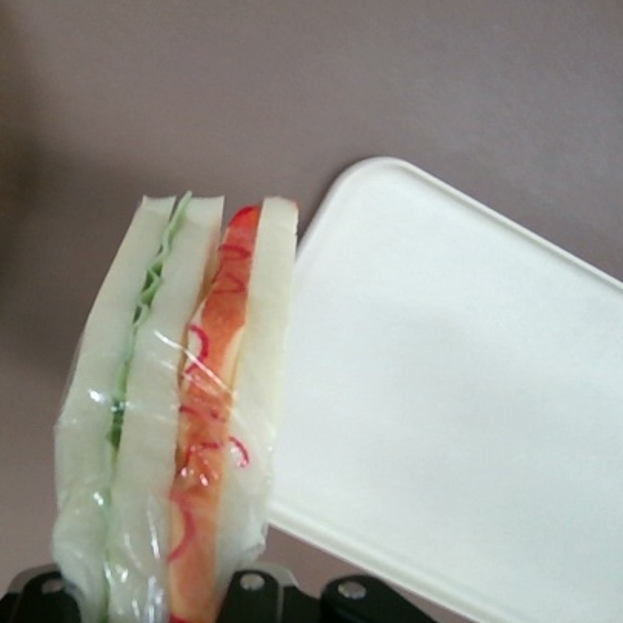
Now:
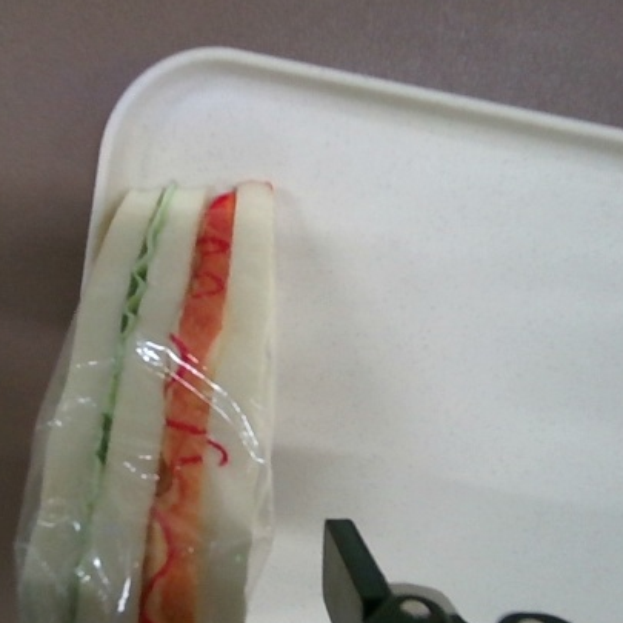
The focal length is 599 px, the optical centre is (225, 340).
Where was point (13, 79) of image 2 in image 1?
[296, 136]
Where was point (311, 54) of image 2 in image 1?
[446, 172]
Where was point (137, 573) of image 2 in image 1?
moved
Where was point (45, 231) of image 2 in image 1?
hidden
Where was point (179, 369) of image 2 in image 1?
moved
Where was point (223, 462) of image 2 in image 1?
moved
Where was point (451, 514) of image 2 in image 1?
[436, 409]
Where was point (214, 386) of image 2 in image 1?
moved
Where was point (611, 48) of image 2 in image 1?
[580, 212]
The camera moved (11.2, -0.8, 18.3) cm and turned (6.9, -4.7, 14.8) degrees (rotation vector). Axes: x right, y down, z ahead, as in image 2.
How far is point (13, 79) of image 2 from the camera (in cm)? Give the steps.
Match in image 1: (296, 136)
Lens distortion: small
With the camera's turn undone = (296, 136) rotated by (-6.9, 4.7, -14.8) degrees = (298, 194)
Shift in x = 298 − 13 = 285 px
Pixels from centre = 298 − 225 = 73 px
Depth = (focal length × move right − pixels from centre × move ahead) / shift = (599 × 11.2 − 73 × 18.3) / 285 = (6708.8 − 1335.9) / 285 = 5372.9 / 285 = 18.9 cm
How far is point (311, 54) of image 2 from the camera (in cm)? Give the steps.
Match in image 1: (446, 172)
Lens distortion: small
With the camera's turn undone = (446, 172) rotated by (-6.9, 4.7, -14.8) degrees = (453, 186)
Shift in x = 453 − 311 = 142 px
Pixels from centre = 453 − 225 = 228 px
Depth = (focal length × move right − pixels from centre × move ahead) / shift = (599 × 11.2 − 228 × 18.3) / 142 = (6708.8 − 4172.4) / 142 = 2536.4 / 142 = 17.9 cm
